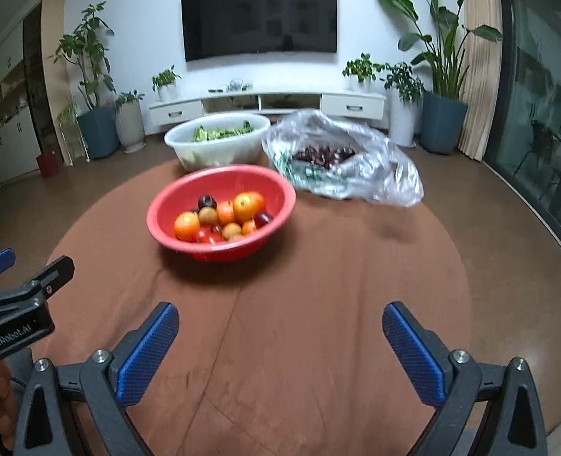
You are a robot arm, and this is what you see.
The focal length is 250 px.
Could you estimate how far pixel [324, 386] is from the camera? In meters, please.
0.178 meters
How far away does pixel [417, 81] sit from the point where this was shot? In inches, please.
60.4 inches
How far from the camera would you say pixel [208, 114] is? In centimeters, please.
194.6 centimeters
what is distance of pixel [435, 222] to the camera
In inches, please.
13.9 inches
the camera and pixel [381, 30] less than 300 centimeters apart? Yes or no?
yes
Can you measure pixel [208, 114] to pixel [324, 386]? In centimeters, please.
220.1 centimeters
